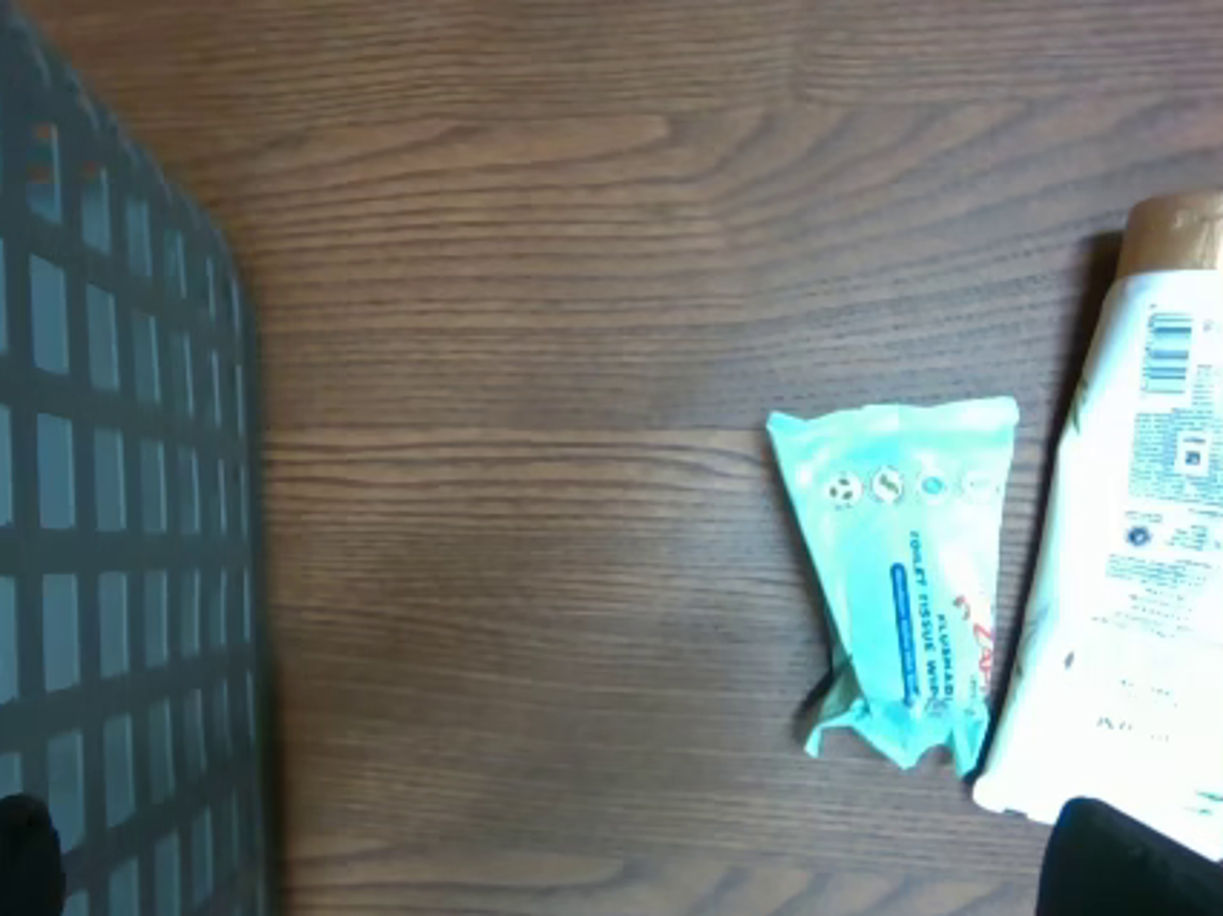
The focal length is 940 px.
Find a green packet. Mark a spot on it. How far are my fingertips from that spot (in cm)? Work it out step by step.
Where the fingertips would meet: at (526, 850), depth ~ 9.5 cm
Green packet: at (891, 469), depth ~ 31.5 cm
Forward = object depth - fingertip depth = 31.5 - 9.5 = 22.0 cm
Right of the fingertips ~ 12.2 cm
Down from the fingertips ~ -5.1 cm
Distance = sqrt(forward**2 + right**2 + down**2) = sqrt(22.0**2 + 12.2**2 + (-5.1)**2) = 25.7 cm
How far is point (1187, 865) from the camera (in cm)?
7.6
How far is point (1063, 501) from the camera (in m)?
0.320
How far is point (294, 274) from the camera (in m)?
0.380
